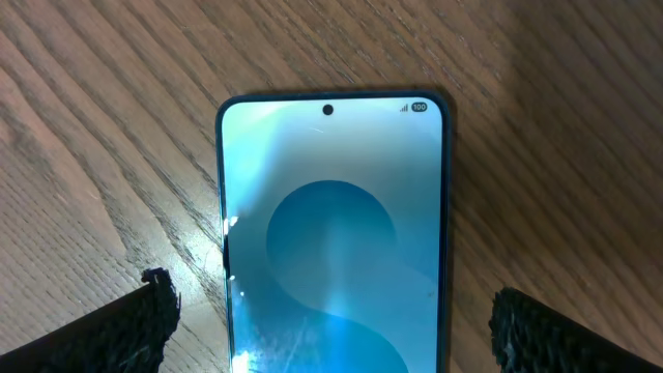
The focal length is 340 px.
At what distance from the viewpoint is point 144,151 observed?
0.396 ft

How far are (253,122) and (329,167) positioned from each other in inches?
1.15

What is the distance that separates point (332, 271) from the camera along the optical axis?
11.5 cm

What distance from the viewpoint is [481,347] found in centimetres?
12.2

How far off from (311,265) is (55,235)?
100 mm

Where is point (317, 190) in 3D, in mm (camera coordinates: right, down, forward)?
(-6, 1, 112)

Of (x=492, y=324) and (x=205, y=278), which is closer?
(x=492, y=324)

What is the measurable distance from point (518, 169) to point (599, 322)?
6.3 cm

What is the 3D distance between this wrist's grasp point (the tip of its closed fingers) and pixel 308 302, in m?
0.02

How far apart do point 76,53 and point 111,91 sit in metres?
0.02

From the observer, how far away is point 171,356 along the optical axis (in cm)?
13.0

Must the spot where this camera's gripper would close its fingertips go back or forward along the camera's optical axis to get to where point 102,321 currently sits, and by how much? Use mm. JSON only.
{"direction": "back", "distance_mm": 24}

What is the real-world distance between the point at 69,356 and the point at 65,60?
0.346 ft

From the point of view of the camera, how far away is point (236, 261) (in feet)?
0.39

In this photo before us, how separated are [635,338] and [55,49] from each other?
0.23 metres

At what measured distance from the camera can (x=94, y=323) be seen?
0.228ft

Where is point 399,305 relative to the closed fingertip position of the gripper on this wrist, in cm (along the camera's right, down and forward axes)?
(2.3, 0.7, 2.0)

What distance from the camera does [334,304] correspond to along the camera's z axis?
0.12 metres

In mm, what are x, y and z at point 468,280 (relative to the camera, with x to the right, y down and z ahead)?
(48, 33, 119)

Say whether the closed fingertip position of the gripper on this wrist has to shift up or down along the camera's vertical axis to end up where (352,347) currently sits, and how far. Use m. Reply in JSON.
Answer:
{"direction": "down", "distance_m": 0.023}

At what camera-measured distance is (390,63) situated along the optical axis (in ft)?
0.37

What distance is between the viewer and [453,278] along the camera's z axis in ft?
0.39

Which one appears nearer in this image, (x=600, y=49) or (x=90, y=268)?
(x=600, y=49)

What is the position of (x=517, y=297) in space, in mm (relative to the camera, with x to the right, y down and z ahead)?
(47, 29, 86)
